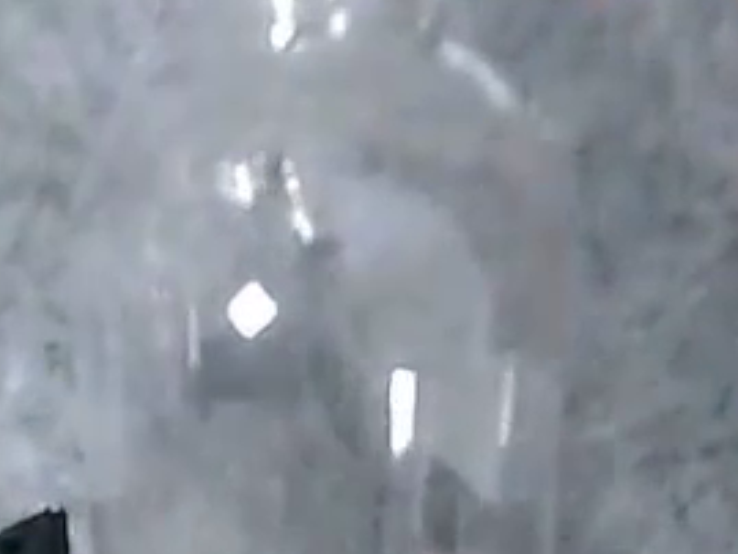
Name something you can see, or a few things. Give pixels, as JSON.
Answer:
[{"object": "clear uncapped bottle", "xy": [327, 495]}]

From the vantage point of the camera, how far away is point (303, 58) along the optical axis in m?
0.125

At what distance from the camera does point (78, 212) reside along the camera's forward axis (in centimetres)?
12.7

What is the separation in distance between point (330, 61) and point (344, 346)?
3.1cm

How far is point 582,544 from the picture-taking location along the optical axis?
5.91 inches

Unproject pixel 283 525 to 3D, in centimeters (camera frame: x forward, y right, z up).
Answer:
(14.4, -1.0, -2.9)

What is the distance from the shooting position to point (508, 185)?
13.3cm

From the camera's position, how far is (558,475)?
5.76 inches

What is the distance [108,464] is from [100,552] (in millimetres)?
13

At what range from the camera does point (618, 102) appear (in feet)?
0.430

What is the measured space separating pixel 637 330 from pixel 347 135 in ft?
0.127

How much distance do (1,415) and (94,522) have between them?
0.70 inches

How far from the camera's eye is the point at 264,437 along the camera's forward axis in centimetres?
14.0

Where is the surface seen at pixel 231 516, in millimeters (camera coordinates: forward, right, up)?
(143, -16, -28)

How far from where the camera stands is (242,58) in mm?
124
